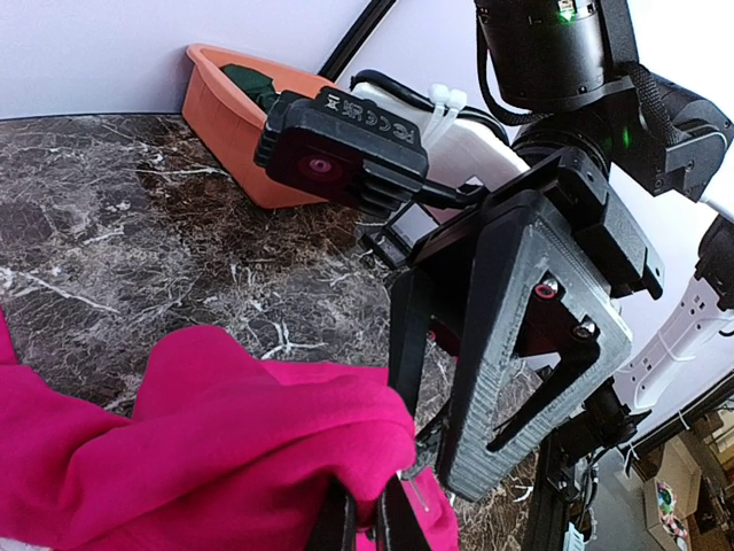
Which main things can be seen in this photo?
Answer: There is pink fabric, an orange bin holding dark green fabric, a marbled tabletop, a robot arm with a gripper and a small camera-like module, and another white and black arm.
What's the camera depth reading for the surface at (537, 101) in cm? Number only.
Answer: 15.2
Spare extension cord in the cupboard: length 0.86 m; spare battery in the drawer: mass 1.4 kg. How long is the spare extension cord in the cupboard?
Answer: The spare extension cord is 0.86 m long.
So how far away from us is the surface at (690, 257) in this picture in cm? Number only.
Answer: 52.4
At what distance from the camera does the dark green garment at (258, 83) appear in cm? Number only.
Answer: 54.5
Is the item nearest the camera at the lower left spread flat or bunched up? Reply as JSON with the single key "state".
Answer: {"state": "bunched up"}
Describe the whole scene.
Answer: A robot arm with a black and grey gripper reaches over a dark, marbled tabletop where bright pink fabric lies in folds. An orange bin with dark green fabric inside stands at the back by a pale wall. Another white and black robot arm is visible at the right, with a cluttered area beyond it.
